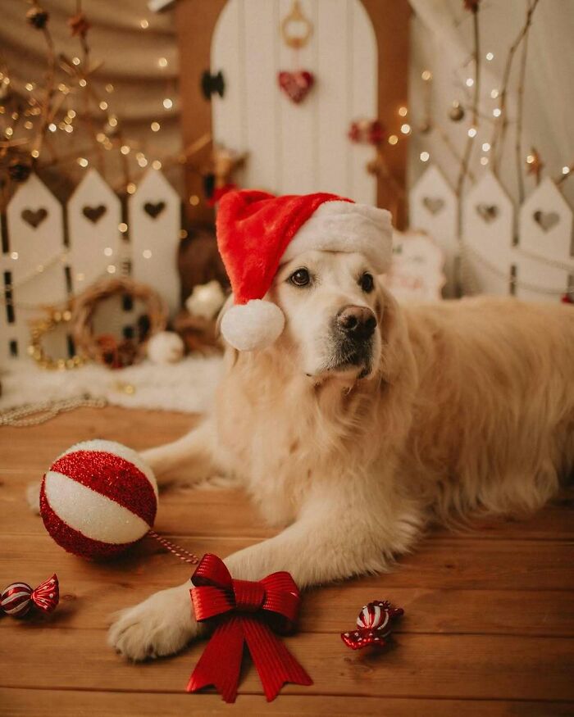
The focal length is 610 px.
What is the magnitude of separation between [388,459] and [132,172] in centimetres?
275

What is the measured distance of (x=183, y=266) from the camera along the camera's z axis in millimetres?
3512

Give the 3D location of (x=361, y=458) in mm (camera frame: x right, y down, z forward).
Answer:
(208, 280, 1693)

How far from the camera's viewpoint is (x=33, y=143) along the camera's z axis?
3436 millimetres

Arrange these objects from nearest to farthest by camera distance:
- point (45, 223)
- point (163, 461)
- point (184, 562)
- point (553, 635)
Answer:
point (553, 635) → point (184, 562) → point (163, 461) → point (45, 223)

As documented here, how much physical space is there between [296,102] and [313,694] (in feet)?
10.8

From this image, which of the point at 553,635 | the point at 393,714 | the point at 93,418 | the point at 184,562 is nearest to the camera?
the point at 393,714

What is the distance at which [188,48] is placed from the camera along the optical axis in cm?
360

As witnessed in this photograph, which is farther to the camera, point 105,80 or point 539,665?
point 105,80

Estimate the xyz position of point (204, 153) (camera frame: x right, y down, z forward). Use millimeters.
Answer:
(-505, -1255, 3705)

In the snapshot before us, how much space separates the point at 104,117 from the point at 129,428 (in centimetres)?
202

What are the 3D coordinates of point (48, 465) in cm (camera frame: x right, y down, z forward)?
(-86, 39, 219)

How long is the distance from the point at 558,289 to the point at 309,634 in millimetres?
2698

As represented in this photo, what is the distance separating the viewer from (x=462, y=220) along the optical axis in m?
3.50

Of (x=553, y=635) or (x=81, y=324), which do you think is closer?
(x=553, y=635)

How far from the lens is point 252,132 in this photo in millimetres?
3699

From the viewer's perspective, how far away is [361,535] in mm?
1626

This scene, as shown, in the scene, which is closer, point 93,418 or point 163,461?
point 163,461

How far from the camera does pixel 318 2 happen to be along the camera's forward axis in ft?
11.6

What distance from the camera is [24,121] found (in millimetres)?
3504

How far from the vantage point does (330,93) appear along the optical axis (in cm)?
364

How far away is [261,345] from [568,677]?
3.22 ft

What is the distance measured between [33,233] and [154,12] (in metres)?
1.50
